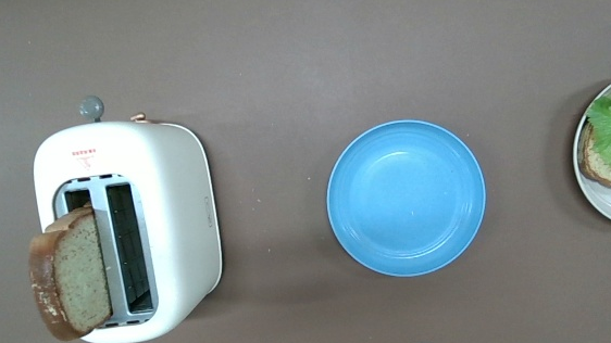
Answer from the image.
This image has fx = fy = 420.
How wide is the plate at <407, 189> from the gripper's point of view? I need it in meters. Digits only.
0.198

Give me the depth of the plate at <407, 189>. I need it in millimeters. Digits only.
545

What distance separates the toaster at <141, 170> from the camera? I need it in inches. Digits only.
15.7

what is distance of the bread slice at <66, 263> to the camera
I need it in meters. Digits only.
0.356

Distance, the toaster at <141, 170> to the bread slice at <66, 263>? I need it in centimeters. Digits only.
10.3

